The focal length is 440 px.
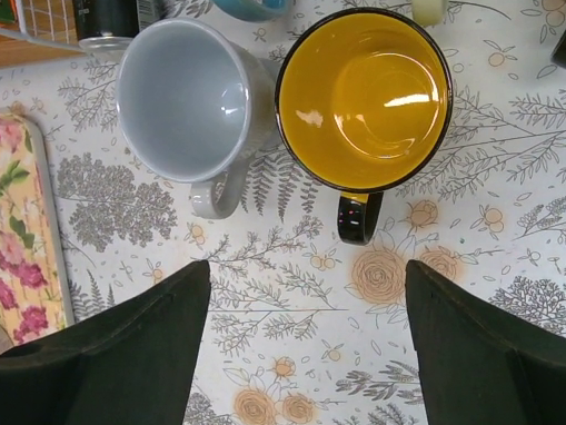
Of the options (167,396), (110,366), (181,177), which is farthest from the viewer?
(181,177)

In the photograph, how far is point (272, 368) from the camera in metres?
0.366

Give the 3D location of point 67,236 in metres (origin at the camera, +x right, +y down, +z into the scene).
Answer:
(-0.204, 0.023, 0.426)

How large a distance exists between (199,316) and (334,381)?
242mm

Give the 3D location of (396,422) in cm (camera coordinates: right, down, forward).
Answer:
(8.8, 16.3, 33.2)

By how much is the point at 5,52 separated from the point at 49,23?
0.111m

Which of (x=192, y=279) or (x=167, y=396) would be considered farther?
(x=192, y=279)

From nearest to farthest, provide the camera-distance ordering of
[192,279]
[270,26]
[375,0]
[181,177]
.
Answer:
[192,279] → [181,177] → [375,0] → [270,26]

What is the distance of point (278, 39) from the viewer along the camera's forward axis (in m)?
0.307

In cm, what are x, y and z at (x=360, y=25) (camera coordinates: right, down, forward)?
(3.9, -9.3, 21.3)

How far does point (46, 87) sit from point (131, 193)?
0.406 feet

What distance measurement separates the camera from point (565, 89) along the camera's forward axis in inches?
9.65

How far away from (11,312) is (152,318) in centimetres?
46.1

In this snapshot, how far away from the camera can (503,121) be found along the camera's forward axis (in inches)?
10.30

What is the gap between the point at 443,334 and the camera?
103 mm

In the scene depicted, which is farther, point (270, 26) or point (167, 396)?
point (270, 26)

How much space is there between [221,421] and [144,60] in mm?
314

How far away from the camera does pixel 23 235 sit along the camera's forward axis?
442 millimetres

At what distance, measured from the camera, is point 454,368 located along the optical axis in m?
0.095

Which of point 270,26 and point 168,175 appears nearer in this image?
point 168,175

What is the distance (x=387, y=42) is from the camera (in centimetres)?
25.3

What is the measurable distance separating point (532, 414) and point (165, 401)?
80 mm

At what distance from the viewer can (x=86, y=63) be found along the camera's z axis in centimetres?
37.6
